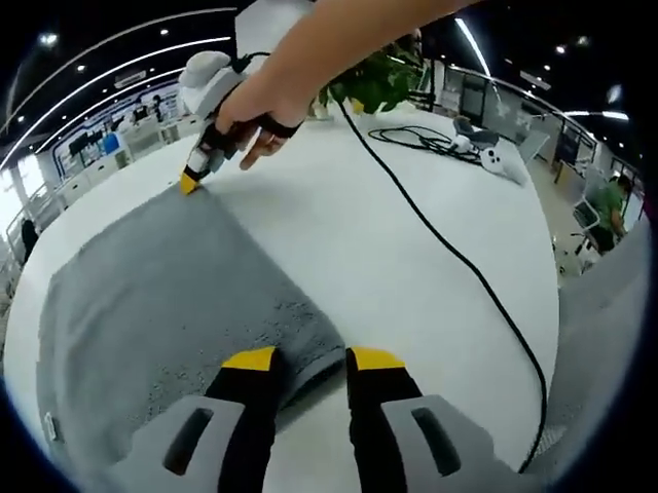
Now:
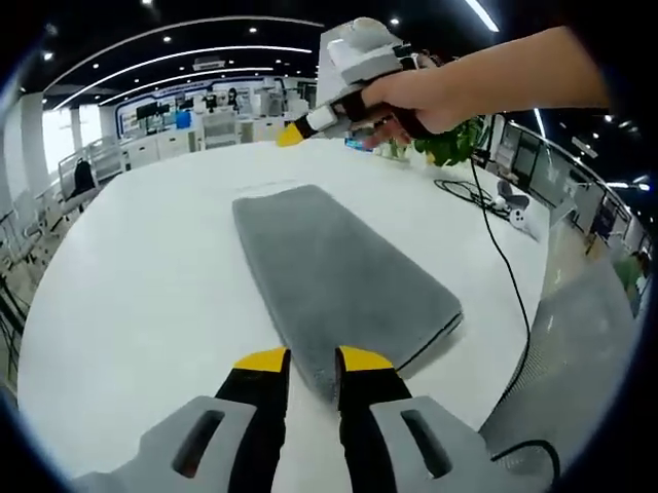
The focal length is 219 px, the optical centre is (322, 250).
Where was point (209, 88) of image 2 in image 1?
[137, 101]
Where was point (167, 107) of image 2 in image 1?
[99, 133]
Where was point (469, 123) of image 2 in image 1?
[402, 56]
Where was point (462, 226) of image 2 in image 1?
[415, 189]
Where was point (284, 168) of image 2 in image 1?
[166, 175]
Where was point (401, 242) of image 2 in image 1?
[288, 262]
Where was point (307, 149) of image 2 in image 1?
hidden
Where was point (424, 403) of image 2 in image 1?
on the gripper
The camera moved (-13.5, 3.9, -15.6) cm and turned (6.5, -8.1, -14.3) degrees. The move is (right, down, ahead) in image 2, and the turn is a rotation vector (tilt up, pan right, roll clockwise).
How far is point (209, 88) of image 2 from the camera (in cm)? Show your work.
Same point in image 1: (137, 101)
Lens distortion: too large to triangulate
Depth by eye ≈ 431.5 cm
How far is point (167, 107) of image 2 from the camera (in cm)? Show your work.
Same point in image 1: (99, 133)
Lens distortion: too large to triangulate
Depth by eye ≈ 360.4 cm
